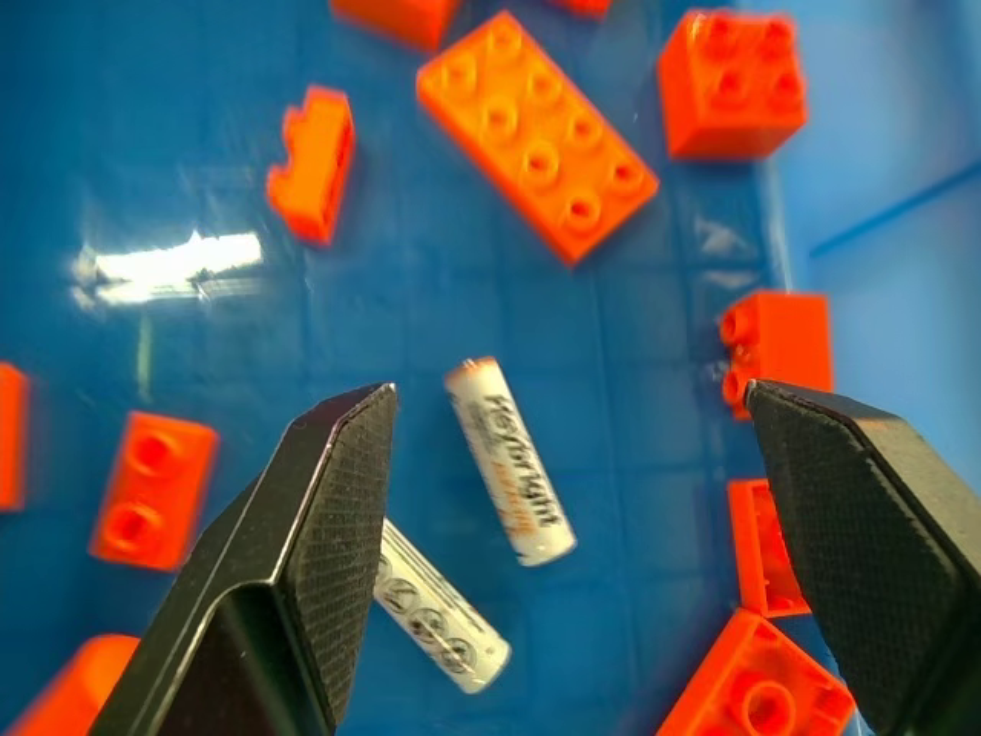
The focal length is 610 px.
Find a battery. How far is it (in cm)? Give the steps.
Position in the image: (523, 494)
Edge pixels: (464, 363), (551, 559)
Apparent size = √((551 − 464)² + (559 − 363)²) = 214 px
Actual size ≈ 4.8 cm
Depth = focal length × actual size / apparent size = 610 × 4.8 / 214 = 13.7 cm
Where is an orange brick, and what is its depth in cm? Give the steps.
Position in the image: (498, 95)
Edge pixels: (454, 46), (616, 226)
Apparent size = √((616 − 454)² + (226 − 46)²) = 242 px
Actual size ≈ 6.2 cm
Depth = focal length × actual size / apparent size = 610 × 6.2 / 242 = 15.6 cm
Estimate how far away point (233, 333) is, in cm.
14.4
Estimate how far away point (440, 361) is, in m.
0.146
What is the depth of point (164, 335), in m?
0.142
